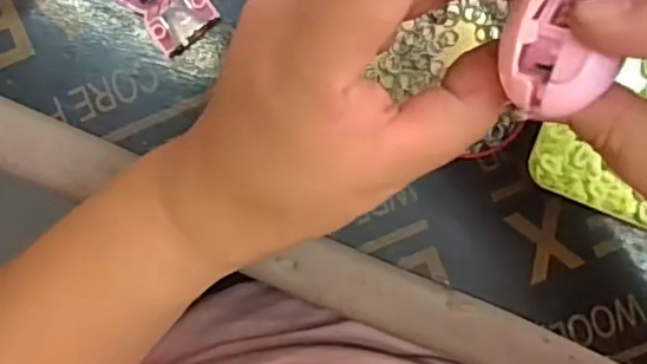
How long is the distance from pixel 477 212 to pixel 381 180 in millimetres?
149

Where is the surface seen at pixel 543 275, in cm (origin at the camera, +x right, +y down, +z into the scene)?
(10.5, 4.6, 36.6)

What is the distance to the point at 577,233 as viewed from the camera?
1.200ft

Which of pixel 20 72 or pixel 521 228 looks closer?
pixel 20 72

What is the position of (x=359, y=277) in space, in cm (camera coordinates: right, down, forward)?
(1.6, 4.5, 34.5)

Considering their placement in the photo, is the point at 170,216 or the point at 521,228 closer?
the point at 170,216

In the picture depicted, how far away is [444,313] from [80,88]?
205mm

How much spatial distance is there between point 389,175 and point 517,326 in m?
0.171

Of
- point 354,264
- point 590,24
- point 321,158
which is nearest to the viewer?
point 590,24

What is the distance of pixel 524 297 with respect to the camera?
366 millimetres

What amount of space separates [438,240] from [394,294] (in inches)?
1.40

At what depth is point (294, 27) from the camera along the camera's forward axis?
188 mm

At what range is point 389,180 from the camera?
0.224 m

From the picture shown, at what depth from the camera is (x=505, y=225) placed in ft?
1.185

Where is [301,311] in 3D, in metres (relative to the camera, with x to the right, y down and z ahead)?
(-0.014, 0.075, 0.414)

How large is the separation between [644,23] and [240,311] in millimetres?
292

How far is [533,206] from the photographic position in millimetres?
361

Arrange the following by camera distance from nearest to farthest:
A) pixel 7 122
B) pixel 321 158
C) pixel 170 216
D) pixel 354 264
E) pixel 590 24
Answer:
1. pixel 590 24
2. pixel 321 158
3. pixel 170 216
4. pixel 7 122
5. pixel 354 264

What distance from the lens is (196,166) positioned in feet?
0.772

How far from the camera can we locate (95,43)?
0.321 metres

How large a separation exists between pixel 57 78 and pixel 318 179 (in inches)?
6.72

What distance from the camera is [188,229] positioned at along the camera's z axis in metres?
0.241

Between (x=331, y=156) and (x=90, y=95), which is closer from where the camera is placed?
(x=331, y=156)
